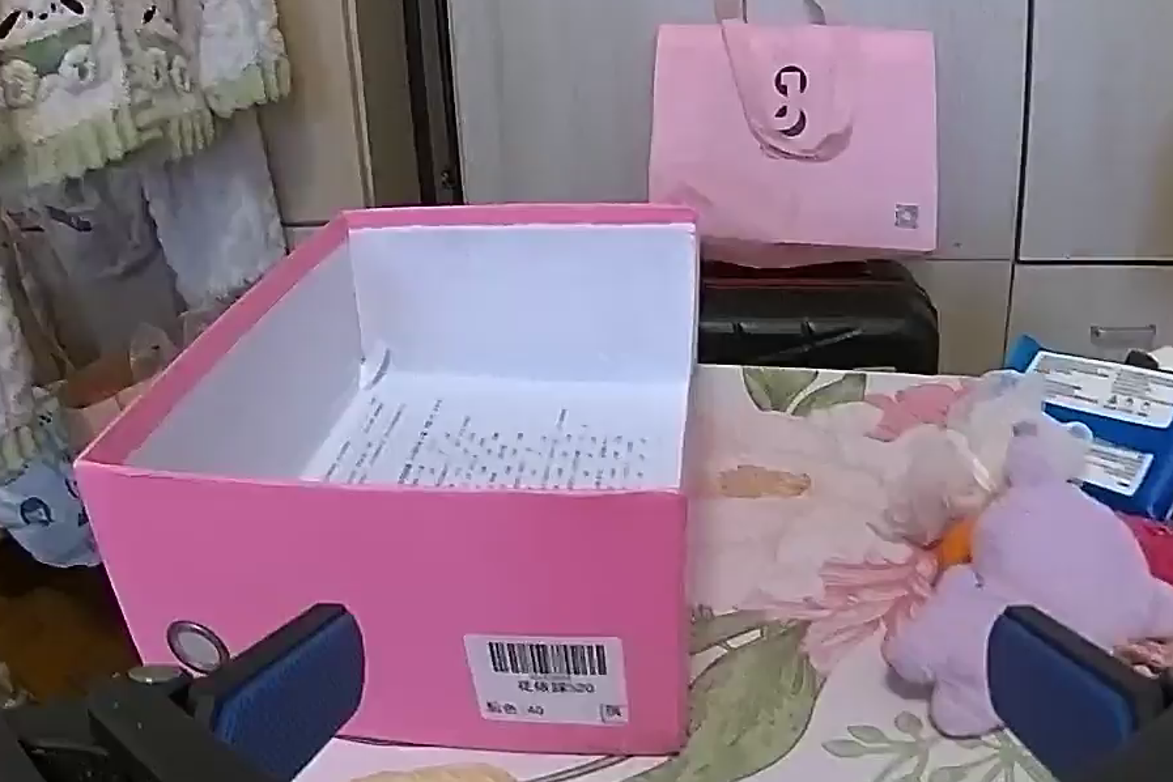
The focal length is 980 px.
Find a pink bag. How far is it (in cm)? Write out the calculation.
Position in the image: (795, 143)
Edge pixels: (655, 79), (934, 79)
Span in the image = 934 - 655 = 279 px
True span ≈ 30.7 cm
Depth = focal length · true span / span in the image = 980 · 30.7 / 279 = 107.8 cm
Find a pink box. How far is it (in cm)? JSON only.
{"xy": [432, 432], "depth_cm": 51.7}
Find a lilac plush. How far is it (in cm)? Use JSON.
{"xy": [1057, 549], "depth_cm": 32.6}
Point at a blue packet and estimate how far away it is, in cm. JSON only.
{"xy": [1151, 420], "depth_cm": 39.9}
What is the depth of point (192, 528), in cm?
28.1
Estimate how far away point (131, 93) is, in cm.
93.3
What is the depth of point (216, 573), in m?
0.289
